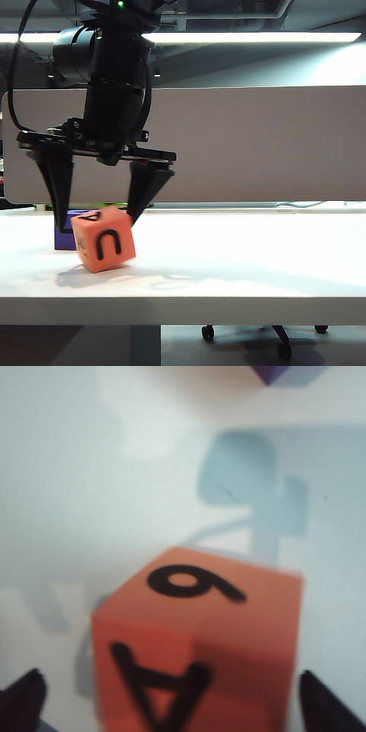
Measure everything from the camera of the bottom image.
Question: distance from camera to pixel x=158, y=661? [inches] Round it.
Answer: roughly 3 in

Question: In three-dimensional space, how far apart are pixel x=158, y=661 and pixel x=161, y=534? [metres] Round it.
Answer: roughly 0.06 m

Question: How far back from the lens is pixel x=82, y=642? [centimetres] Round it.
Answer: roughly 15 cm

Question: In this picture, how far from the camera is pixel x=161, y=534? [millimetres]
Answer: roughly 138 mm

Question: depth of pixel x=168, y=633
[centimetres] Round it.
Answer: roughly 8 cm

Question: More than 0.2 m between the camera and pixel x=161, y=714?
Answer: no

